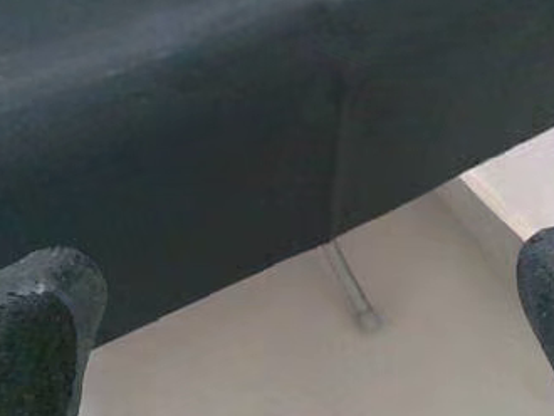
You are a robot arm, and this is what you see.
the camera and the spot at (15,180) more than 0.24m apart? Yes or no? no
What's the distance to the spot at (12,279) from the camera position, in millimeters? 82mm
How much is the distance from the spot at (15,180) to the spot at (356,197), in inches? 5.0in
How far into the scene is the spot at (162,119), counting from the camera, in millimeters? 198mm
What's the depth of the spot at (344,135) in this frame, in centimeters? 23.8cm
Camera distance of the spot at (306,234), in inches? 10.2in
